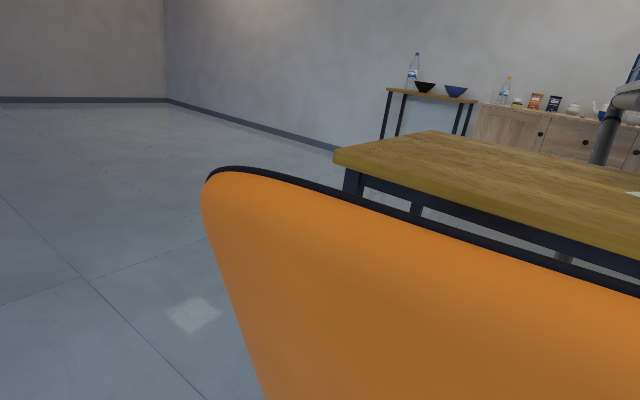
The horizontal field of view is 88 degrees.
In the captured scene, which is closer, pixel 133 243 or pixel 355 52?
pixel 133 243

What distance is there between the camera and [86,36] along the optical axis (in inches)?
175.40

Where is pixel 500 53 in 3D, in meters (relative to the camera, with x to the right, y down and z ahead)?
(1.463, -1.188, 2.713)

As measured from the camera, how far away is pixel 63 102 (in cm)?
447.4

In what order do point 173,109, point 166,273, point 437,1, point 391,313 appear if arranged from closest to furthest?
point 391,313 → point 166,273 → point 437,1 → point 173,109

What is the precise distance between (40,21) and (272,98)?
9.566 ft

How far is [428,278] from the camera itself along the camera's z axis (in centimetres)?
11.6

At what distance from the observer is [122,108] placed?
4659 millimetres

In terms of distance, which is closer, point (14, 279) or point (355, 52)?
point (14, 279)

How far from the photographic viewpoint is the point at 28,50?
4.04m

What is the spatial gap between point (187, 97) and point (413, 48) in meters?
3.67

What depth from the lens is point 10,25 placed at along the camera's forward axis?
12.633 feet

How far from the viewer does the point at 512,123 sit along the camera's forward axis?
7.949ft

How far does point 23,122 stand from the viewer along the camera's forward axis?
3336 millimetres

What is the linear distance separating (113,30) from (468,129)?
15.956 ft

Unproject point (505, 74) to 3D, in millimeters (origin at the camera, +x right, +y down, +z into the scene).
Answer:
(1511, -1022, 2726)

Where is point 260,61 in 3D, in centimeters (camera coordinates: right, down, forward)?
(-75.0, -174.6, 422.0)

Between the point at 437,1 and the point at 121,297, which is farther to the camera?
the point at 437,1

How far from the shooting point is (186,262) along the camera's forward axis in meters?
1.52

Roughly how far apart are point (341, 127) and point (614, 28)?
2.33 meters

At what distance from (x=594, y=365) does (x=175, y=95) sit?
6124 mm

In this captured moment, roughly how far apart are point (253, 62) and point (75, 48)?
237.6 cm

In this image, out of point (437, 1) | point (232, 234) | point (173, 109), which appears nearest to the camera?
point (232, 234)
